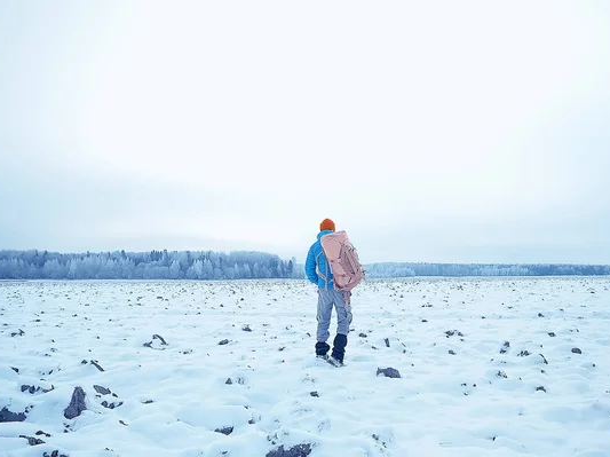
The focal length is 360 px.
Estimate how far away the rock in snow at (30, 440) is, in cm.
429.3
